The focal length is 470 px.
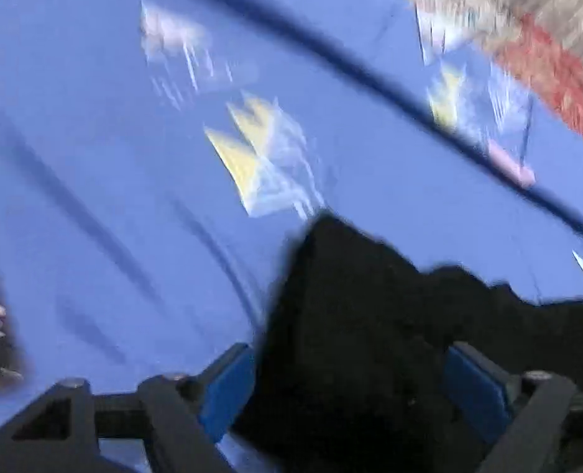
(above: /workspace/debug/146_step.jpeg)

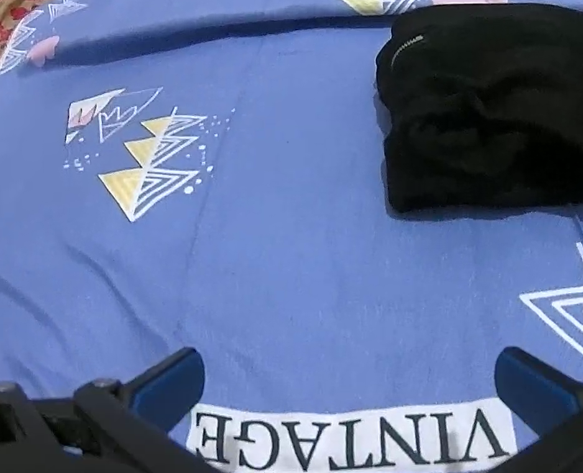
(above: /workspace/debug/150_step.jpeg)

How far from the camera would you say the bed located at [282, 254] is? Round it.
0.28 m
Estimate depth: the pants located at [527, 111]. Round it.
0.23 m
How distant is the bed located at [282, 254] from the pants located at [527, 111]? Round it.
0.17 m
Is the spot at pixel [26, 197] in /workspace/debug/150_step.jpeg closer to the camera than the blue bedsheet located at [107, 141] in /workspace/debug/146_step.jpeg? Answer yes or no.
No
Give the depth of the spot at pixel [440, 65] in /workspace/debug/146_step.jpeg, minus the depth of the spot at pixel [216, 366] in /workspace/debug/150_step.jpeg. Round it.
0.31 m
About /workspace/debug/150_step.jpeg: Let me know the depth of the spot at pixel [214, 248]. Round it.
0.29 m
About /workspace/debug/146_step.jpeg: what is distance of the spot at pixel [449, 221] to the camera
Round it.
0.42 m
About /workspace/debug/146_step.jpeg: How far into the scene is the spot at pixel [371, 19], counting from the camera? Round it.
0.53 m
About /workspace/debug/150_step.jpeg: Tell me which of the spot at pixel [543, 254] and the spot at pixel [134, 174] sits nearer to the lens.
The spot at pixel [543, 254]
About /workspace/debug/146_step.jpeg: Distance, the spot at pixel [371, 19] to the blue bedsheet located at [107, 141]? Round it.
0.39 m
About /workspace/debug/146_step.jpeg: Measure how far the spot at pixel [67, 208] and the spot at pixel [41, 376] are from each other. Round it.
0.09 m
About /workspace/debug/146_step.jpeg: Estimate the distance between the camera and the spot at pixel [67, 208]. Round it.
0.23 m
